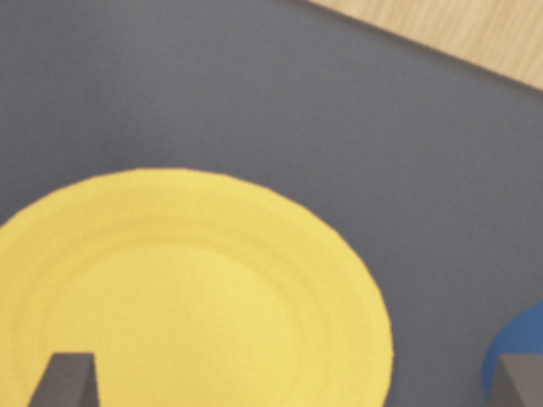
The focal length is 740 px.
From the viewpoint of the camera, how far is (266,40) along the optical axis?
0.276 metres

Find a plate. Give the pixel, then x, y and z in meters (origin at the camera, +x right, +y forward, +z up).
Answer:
[180,341], at (-0.042, 0.328, -0.062)

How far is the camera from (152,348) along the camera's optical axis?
1.079ft

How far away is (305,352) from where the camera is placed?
0.332 meters

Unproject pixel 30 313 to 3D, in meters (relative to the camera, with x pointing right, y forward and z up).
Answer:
(-0.105, 0.311, -0.048)

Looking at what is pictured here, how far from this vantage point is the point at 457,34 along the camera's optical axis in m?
1.161

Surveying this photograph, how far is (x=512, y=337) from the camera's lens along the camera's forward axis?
13.02 inches

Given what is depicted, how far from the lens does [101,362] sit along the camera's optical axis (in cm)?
33.0

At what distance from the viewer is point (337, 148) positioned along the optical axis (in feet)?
0.973

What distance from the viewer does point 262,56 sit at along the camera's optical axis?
0.914 ft
